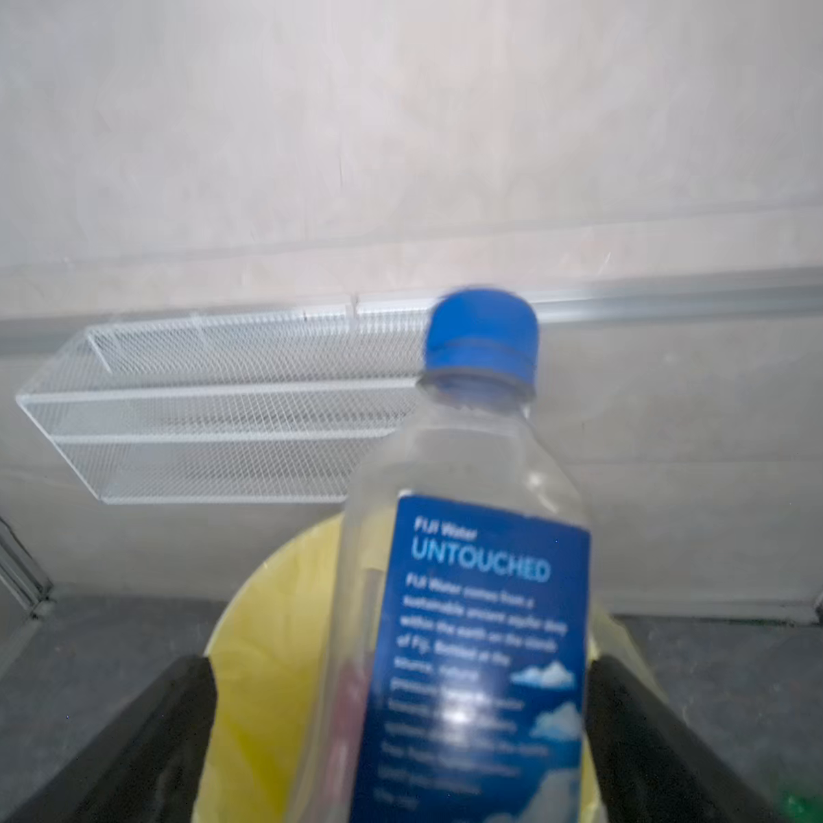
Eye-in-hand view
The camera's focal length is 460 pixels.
Operator: In image coordinates, is the translucent yellow bag at (x=265, y=647) located right or left of the blue cap at (x=466, y=335)?
Robot: Left
Operator: If the translucent yellow bag at (x=265, y=647) were pushed to the blue cap at (x=466, y=335), would it move closer to the viewer or farther from the viewer?
Robot: Closer
Operator: Ignoring horizontal offset, is the blue cap at (x=466, y=335) down or up from the translucent yellow bag at (x=265, y=647) in the frame?
Robot: Up
